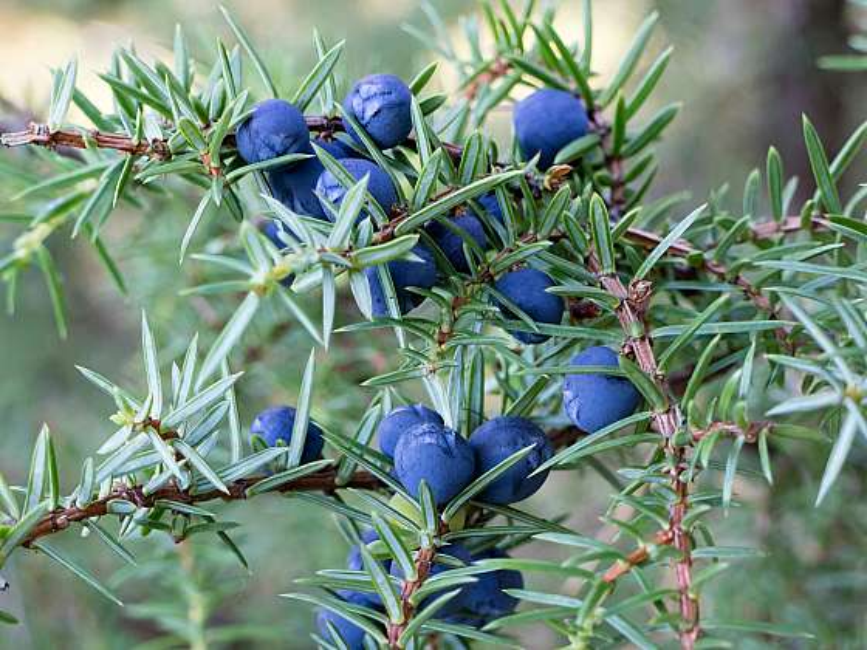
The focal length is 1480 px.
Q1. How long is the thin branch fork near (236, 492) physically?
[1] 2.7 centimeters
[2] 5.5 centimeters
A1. [2]

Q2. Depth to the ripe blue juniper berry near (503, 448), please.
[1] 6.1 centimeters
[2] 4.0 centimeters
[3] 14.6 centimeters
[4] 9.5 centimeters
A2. [3]

